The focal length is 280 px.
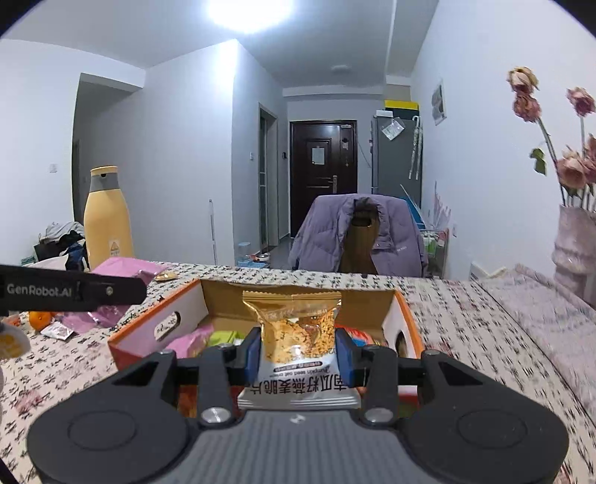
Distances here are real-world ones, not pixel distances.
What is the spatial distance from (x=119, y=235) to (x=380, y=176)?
2789 millimetres

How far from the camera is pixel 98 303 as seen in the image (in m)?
0.112

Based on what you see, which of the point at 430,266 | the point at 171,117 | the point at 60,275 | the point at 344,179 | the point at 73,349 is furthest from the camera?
the point at 344,179

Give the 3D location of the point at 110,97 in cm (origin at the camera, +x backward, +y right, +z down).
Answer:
(-263.9, -263.1, -240.4)

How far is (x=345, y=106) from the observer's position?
161.73 inches

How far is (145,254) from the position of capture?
3.144m

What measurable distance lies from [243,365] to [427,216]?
9.187ft

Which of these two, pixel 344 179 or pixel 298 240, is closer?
pixel 298 240

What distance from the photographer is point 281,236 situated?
15.319 feet

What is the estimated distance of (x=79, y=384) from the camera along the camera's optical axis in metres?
0.256

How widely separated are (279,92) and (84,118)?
3.208 metres

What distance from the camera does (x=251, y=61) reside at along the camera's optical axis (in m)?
2.725

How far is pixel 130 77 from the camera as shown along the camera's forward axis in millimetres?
2318

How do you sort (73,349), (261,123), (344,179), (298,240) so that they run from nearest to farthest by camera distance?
(73,349) → (298,240) → (261,123) → (344,179)

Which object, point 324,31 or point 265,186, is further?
point 265,186

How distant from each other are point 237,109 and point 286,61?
4.119 feet

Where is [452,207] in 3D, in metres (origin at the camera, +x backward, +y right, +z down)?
(-1.754, 1.105, -0.445)

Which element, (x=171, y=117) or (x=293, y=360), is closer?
(x=293, y=360)

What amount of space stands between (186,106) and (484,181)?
9.713 feet

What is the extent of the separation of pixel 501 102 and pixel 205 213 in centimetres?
280.9

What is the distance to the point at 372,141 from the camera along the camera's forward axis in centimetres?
280.4

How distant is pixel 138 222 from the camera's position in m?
3.043

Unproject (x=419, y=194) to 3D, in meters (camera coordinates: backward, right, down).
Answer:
(-2.793, 1.335, -0.822)
